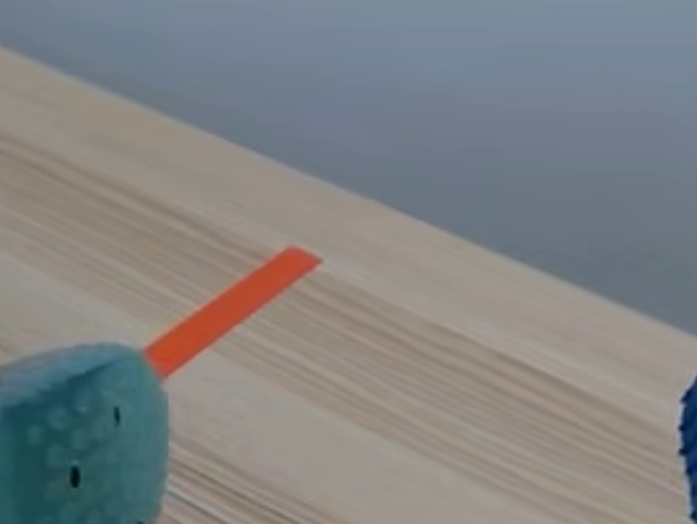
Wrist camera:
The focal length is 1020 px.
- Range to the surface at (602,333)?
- About 0.475 meters from the camera.
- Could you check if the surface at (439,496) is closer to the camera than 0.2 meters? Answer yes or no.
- no
